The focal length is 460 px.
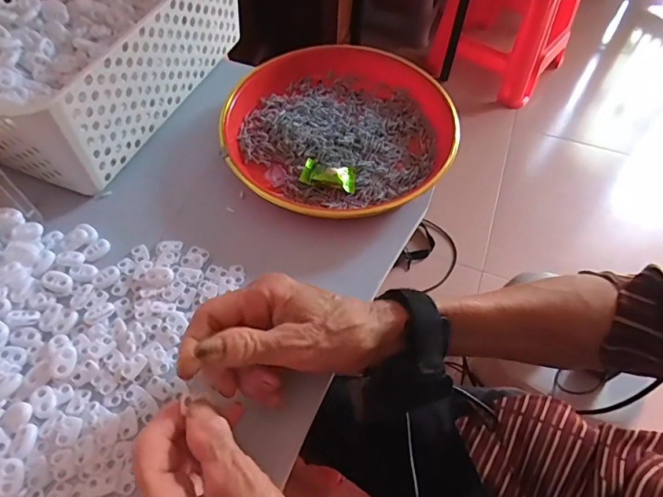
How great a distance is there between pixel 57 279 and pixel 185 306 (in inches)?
4.06

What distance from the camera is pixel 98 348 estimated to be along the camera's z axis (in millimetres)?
332

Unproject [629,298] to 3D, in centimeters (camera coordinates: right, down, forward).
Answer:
(21.2, 3.6, 32.6)

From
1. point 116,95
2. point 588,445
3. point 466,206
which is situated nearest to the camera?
point 116,95

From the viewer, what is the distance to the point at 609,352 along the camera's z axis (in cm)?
33.1

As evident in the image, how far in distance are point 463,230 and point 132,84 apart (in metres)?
1.826

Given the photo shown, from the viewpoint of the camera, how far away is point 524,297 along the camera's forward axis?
33.3 cm

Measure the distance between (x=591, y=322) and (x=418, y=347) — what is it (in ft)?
0.417

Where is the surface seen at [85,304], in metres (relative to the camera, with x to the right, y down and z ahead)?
(-0.192, 0.044, 0.358)

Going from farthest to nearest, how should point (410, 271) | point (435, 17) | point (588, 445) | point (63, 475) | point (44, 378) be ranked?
point (435, 17)
point (410, 271)
point (588, 445)
point (44, 378)
point (63, 475)

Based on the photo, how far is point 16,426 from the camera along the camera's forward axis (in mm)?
304

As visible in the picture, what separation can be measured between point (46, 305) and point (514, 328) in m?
0.348

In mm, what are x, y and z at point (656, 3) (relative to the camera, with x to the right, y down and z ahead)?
(1482, -1118, 2091)

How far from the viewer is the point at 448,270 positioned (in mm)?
1211

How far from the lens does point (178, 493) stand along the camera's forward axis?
0.232m

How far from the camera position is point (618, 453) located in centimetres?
41.9

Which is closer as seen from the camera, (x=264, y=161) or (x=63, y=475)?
(x=63, y=475)

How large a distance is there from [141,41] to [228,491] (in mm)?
351

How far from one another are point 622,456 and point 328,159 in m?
0.384

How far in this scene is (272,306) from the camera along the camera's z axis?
292 millimetres

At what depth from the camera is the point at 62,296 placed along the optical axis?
0.362 meters

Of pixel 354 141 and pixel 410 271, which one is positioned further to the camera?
pixel 410 271

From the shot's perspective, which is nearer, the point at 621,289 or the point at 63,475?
the point at 63,475
